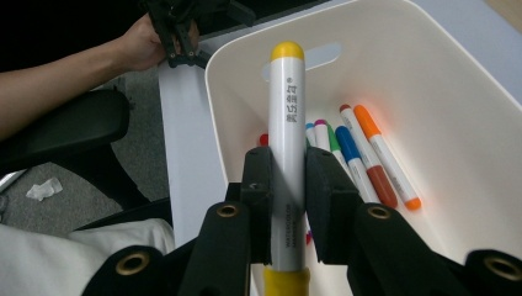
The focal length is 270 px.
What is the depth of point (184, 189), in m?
0.331
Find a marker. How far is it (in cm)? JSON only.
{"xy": [410, 199], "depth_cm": 26.8}
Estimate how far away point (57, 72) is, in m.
0.359
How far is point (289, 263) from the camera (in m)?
0.086
